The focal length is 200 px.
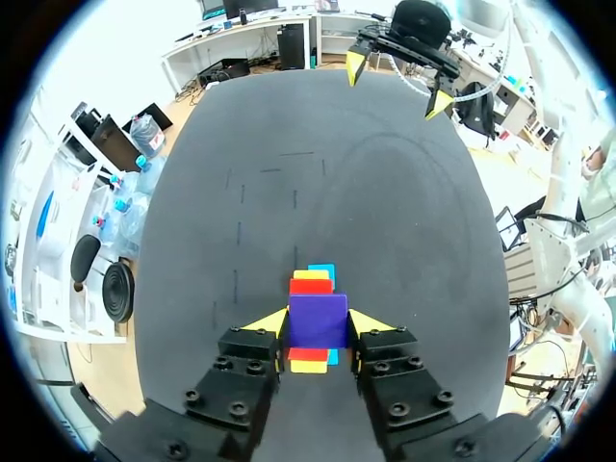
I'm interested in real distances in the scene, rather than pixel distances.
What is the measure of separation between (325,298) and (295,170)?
0.257 metres

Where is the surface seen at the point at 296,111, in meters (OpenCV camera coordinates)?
(-0.043, -0.264, 0.371)

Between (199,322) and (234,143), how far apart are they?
0.322 meters

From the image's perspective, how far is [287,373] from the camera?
0.215 meters

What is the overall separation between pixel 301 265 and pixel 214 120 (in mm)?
395

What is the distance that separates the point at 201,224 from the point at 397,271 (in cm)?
30.4

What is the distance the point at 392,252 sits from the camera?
26.9 centimetres

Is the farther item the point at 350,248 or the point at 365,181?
the point at 365,181

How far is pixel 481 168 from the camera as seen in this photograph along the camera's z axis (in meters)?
1.277

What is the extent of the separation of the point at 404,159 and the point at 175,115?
8.108 ft

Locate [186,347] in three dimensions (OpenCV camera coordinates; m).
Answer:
(-0.195, 0.167, 0.220)

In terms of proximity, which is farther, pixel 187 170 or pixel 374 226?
pixel 187 170

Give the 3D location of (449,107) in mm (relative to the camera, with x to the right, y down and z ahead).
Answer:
(1202, -1161, 1266)

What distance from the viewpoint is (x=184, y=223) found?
286 millimetres

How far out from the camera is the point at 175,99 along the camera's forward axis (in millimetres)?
1718

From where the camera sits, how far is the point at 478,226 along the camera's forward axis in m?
0.282

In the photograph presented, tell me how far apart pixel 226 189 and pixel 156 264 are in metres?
0.182

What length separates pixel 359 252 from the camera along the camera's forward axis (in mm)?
270

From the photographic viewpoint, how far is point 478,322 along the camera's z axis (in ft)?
0.742

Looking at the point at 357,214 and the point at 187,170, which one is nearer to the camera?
the point at 357,214

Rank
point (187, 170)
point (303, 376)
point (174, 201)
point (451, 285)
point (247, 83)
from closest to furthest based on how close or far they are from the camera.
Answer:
point (303, 376) → point (451, 285) → point (174, 201) → point (187, 170) → point (247, 83)

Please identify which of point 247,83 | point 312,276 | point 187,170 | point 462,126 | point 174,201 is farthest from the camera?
point 462,126

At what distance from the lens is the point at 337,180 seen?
12.17 inches
